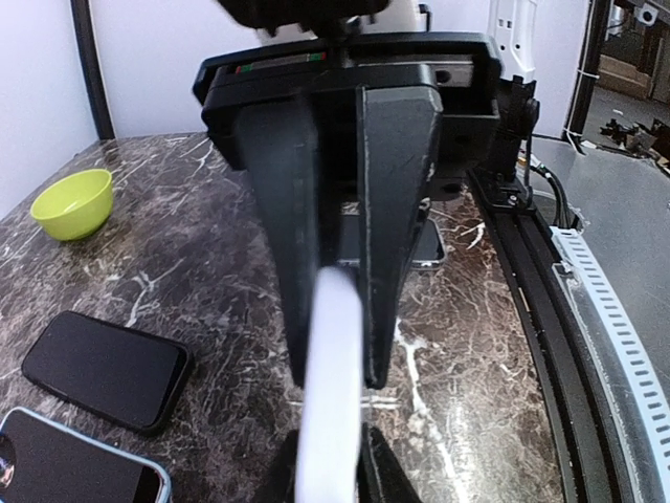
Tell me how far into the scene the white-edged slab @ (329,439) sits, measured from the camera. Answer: Roughly 6 cm from the viewpoint.
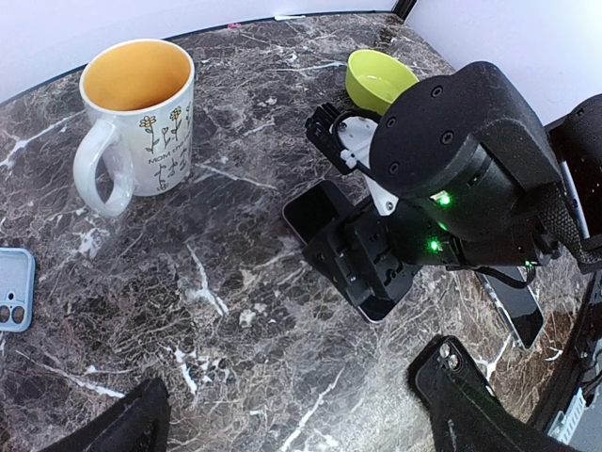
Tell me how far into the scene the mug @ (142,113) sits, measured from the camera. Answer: Roughly 19 cm from the viewpoint.
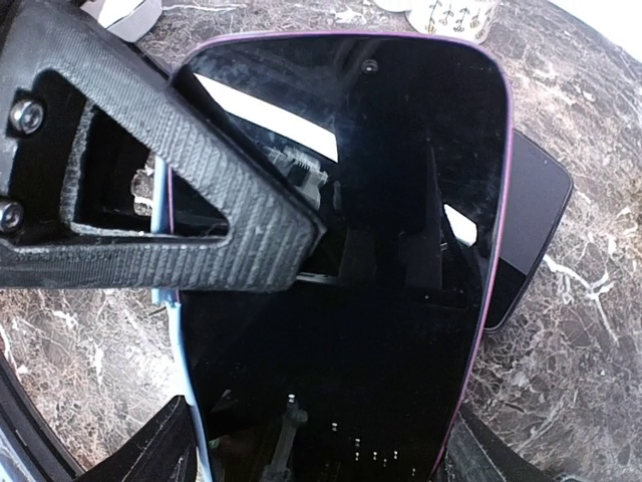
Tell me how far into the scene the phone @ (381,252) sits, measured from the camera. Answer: Roughly 7 cm from the viewpoint.
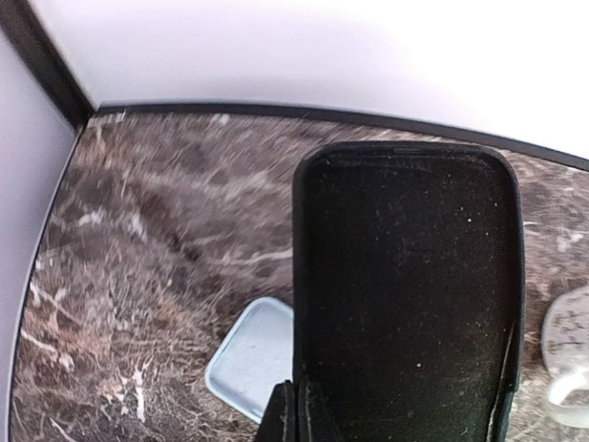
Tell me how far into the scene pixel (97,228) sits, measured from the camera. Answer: Roughly 25 cm from the viewpoint.
